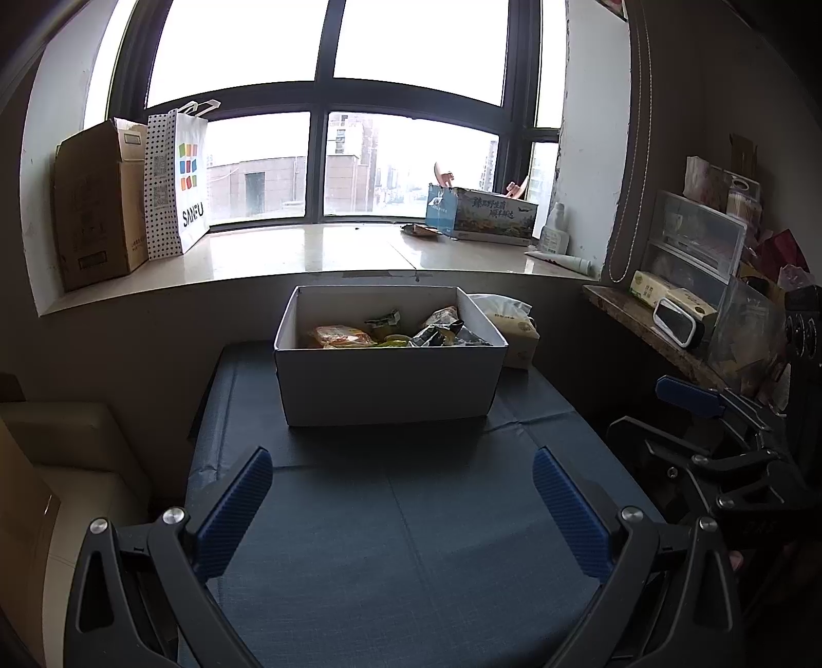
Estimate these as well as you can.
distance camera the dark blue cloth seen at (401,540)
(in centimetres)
28.3cm

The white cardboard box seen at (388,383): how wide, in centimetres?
28.4cm

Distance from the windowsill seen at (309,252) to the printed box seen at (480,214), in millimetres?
535mm

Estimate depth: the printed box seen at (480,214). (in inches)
34.6in

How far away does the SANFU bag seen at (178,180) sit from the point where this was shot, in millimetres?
555mm

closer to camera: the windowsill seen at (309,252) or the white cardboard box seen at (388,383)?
the white cardboard box

